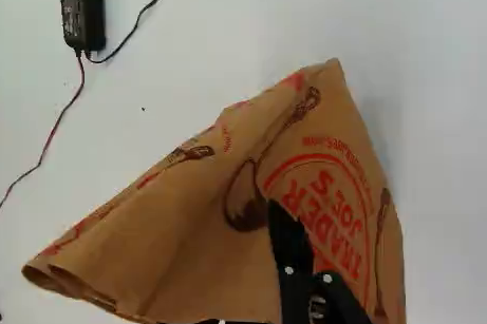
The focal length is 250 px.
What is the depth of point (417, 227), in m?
0.447
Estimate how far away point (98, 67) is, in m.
0.655
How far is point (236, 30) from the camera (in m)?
0.492
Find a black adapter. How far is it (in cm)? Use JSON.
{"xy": [82, 5], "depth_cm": 57.4}
